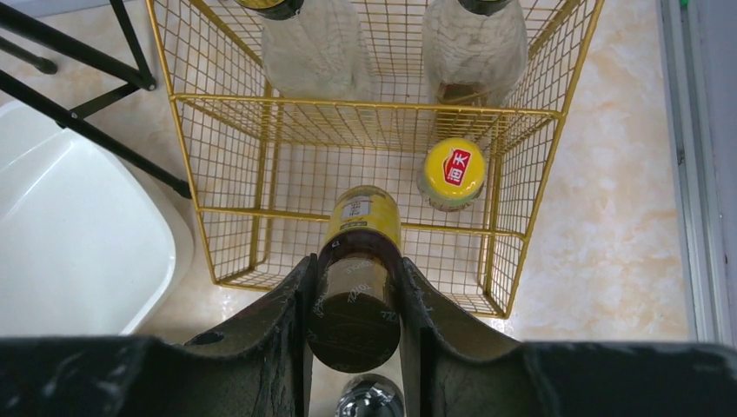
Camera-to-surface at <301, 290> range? Roughly 10.8 cm.
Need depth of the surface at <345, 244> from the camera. Its depth is about 14.1 cm.
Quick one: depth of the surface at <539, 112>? Close to 22.3 cm.
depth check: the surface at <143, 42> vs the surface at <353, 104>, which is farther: I think the surface at <143, 42>.
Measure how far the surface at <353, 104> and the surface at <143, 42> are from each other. Somewhere around 38.4 cm.
